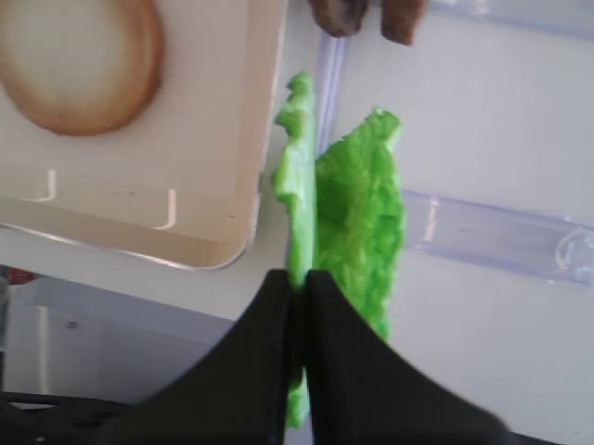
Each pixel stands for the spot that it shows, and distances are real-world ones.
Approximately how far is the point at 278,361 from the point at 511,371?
0.238 m

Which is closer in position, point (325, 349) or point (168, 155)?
point (325, 349)

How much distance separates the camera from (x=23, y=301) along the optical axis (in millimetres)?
567

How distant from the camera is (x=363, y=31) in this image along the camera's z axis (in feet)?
0.789

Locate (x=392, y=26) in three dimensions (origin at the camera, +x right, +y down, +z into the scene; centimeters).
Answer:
(3.5, -7.0, 17.5)

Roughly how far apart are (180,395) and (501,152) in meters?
0.226

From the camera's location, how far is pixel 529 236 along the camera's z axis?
0.250 meters

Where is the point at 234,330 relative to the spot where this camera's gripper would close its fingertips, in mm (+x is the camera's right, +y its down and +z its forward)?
(-12, -2, -35)

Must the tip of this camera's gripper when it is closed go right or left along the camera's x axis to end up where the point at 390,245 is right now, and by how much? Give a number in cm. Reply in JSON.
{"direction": "right", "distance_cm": 3.7}

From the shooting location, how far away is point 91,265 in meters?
0.288

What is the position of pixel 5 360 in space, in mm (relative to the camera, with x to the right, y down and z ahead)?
(-376, 195, 582)

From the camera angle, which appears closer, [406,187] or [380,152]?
[380,152]

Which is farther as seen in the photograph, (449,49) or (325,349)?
(449,49)

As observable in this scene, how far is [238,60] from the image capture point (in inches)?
9.80

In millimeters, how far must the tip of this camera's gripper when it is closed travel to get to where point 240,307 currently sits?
166

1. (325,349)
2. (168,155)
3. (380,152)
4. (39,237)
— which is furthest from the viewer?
(39,237)

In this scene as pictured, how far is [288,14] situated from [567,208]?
0.182 metres

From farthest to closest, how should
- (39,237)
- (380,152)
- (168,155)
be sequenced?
(39,237)
(168,155)
(380,152)

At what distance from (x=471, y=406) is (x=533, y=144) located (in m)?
0.215

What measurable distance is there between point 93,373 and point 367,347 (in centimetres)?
58.8

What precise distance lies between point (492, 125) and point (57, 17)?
236mm

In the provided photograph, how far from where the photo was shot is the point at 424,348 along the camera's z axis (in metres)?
0.271

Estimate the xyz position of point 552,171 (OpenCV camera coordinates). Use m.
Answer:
(0.134, -0.020, 0.242)

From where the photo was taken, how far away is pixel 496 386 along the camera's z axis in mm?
269

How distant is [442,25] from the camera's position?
0.235 meters

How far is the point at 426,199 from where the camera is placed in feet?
0.832

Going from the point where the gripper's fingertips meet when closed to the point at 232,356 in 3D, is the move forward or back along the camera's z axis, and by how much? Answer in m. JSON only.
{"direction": "back", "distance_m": 0.045}
